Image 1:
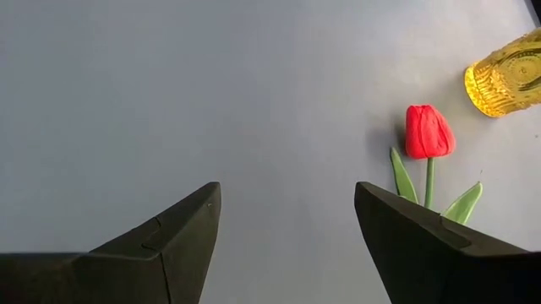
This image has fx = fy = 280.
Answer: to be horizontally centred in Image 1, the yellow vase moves left.
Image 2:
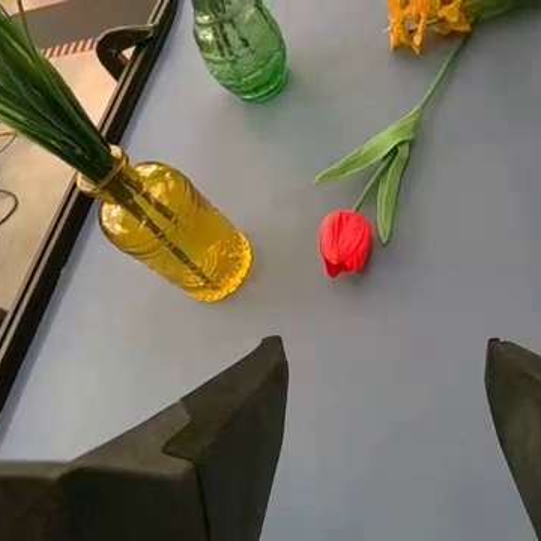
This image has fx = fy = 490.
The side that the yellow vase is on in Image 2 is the left.
